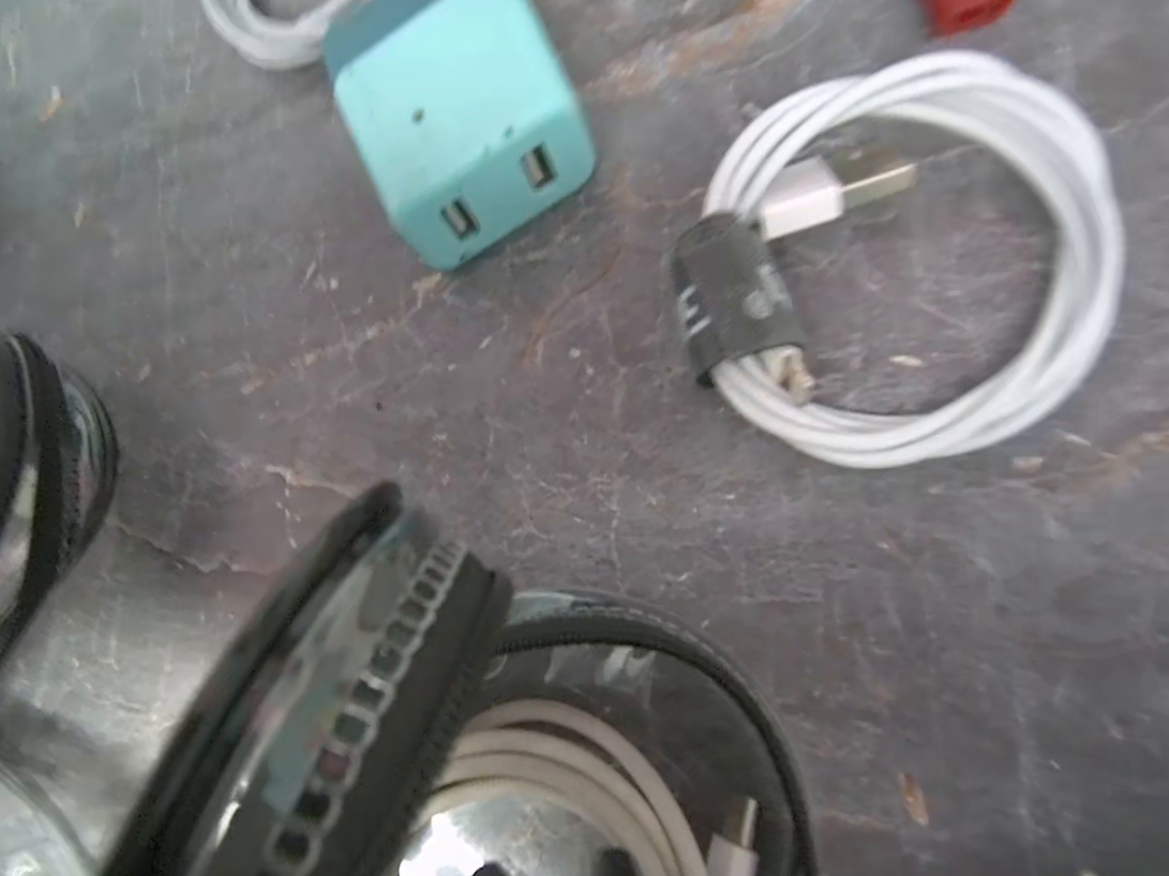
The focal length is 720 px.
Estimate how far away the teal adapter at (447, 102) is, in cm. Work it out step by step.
Actual size ≈ 4.1 cm
Endpoints: (357, 145), (556, 51)
Size in pixels = sqrt((556 - 357)^2 + (145 - 51)^2) = 220 px
Depth = focal length * actual size / size in pixels = 720 * 4.1 / 220 = 13.4 cm
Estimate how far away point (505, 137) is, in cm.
13.0
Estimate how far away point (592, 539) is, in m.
0.138
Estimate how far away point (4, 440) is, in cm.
14.8
